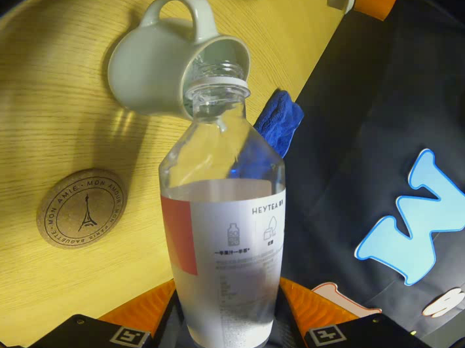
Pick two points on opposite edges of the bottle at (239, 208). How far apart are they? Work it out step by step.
Actual size ~ 5.5 cm
Edges: (162, 213), (284, 206)
Size in pixels = sqrt((284 - 162)**2 + (213 - 206)**2) = 122 px
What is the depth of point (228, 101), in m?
0.091
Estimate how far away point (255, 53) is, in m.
0.240
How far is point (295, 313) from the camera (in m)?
0.088
